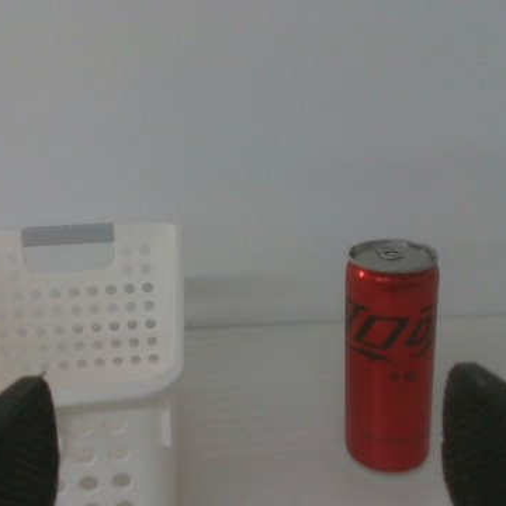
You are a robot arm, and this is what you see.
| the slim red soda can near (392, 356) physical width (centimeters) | 5.5 |
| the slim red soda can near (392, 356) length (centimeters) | 15.8 |
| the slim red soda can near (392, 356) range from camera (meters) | 0.395 |
